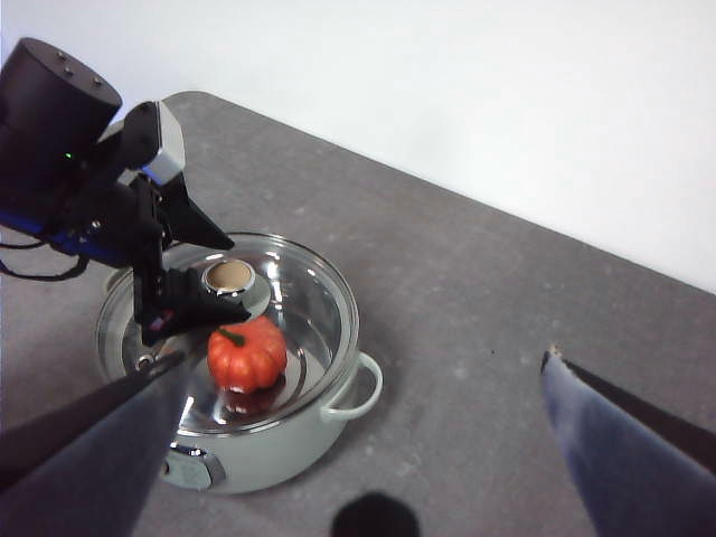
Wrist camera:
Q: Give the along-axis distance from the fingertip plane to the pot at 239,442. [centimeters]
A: 21.7 centimeters.
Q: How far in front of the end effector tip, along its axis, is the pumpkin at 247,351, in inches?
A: 12.4 inches.
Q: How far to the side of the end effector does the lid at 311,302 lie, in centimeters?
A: Left: 6.1 centimeters.
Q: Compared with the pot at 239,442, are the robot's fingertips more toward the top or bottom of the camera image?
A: Top.
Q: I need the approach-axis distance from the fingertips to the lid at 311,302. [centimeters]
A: 39.4 centimeters.
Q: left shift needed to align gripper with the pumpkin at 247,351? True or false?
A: True.
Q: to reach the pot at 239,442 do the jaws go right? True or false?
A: False.
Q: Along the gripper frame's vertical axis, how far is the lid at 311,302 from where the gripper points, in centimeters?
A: Down: 16.8 centimeters.
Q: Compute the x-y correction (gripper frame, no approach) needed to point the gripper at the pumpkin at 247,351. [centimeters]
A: Left: 11.5 centimeters; down: 18.3 centimeters.
